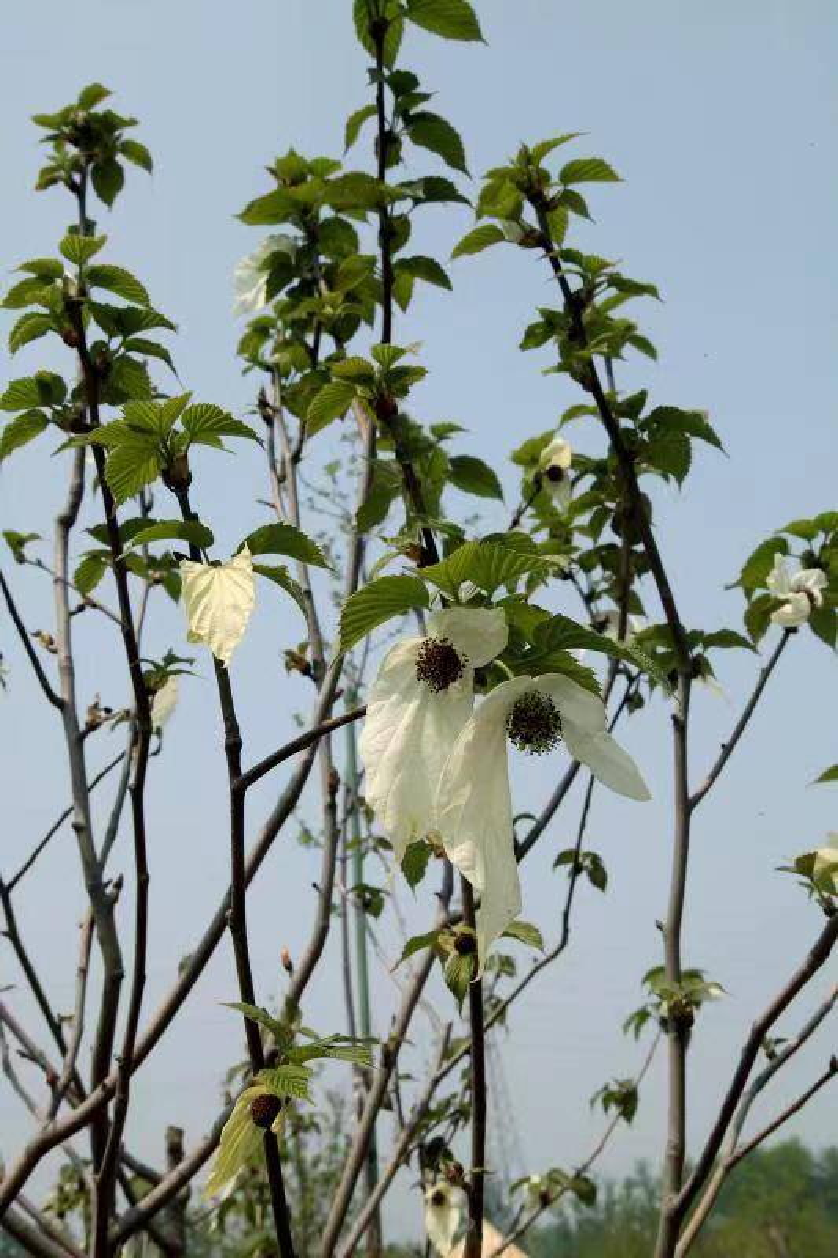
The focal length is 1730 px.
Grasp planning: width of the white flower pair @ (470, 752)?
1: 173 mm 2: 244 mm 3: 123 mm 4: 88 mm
3
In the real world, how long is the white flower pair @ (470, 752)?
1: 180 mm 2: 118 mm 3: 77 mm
1
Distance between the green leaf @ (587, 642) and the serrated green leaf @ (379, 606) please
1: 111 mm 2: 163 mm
1
